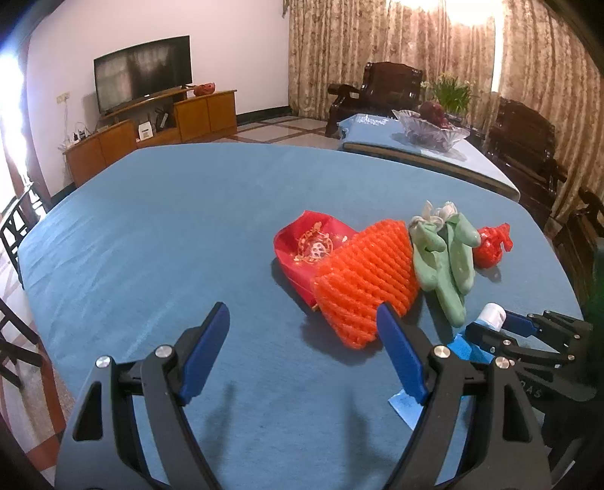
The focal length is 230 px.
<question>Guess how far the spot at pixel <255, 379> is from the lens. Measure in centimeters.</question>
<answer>Approximately 15.0 cm.</answer>
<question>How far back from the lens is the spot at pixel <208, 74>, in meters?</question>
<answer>The camera is 2.153 m from the spot at pixel <208, 74>.</answer>
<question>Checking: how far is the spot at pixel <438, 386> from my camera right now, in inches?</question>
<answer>2.2 in, roughly.</answer>
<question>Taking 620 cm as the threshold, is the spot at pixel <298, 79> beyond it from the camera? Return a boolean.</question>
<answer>false</answer>
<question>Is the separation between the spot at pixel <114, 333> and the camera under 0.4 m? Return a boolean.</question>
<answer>true</answer>
